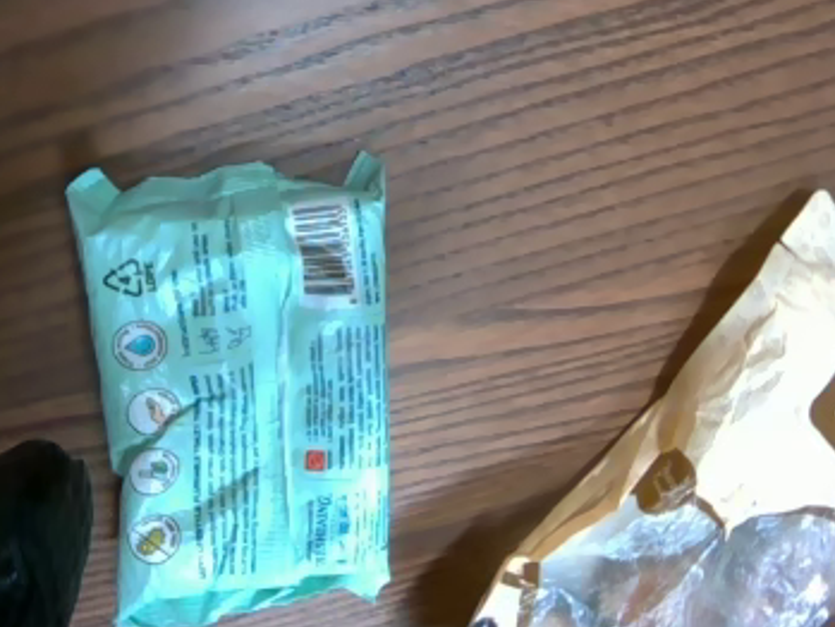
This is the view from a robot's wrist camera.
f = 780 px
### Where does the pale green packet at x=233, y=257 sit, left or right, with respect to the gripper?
Left

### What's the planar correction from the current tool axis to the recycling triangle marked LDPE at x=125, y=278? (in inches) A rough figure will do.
Left by 3 inches and down by 1 inch

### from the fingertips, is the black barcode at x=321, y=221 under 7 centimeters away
Nope

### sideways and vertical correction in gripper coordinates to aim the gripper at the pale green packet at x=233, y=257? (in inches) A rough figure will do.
Left by 2 inches and down by 1 inch

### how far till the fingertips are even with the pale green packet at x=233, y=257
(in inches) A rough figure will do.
4 inches

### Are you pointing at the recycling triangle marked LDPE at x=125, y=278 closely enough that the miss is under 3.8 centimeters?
Nope

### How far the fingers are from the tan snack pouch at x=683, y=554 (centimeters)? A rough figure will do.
20 centimeters

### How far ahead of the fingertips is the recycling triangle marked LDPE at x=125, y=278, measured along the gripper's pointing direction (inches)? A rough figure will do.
4 inches

